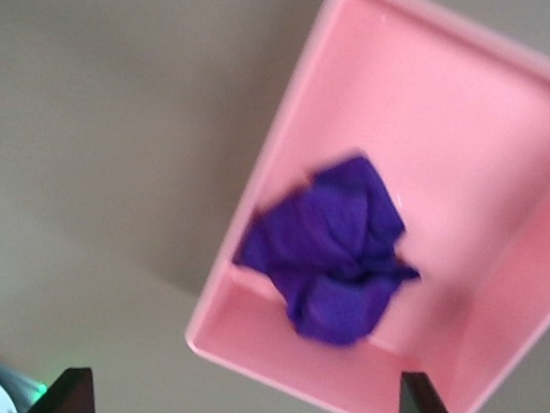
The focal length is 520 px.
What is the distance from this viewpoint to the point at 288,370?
1.539ft

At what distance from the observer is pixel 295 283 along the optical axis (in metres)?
0.49

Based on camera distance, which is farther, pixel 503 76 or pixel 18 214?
pixel 18 214

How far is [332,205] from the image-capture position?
461 mm

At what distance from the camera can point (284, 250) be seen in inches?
19.57

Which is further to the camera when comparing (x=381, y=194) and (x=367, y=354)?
(x=367, y=354)

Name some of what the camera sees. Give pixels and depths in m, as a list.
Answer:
- cloth (330, 252): 0.474 m
- pink bin (499, 151): 0.434 m

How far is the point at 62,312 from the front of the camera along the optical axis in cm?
59.4

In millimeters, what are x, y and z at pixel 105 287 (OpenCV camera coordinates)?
(-183, 87, 568)

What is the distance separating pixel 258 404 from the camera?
611 mm

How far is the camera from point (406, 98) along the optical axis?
426 mm

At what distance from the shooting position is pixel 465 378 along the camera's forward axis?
467 millimetres

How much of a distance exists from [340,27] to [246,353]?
0.29 m

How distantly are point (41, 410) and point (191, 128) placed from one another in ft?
1.19

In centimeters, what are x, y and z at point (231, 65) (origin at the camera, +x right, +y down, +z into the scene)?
(-3.6, -11.9, 43.7)

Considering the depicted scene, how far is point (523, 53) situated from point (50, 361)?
1.981ft

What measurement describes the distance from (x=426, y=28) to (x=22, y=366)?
596mm

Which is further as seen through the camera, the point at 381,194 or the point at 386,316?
the point at 386,316
